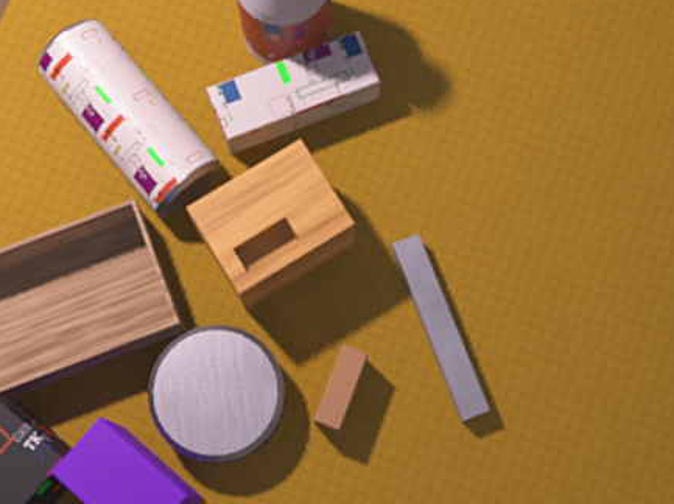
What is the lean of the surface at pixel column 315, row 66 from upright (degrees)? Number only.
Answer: 90
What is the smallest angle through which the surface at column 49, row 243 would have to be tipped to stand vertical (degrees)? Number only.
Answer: 2
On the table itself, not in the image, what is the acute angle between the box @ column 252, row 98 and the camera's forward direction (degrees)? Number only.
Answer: 66
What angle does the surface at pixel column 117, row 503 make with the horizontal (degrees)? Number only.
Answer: 0
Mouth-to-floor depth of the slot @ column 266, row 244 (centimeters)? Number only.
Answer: 1.7
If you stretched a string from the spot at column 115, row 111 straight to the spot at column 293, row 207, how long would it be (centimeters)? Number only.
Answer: 13.3
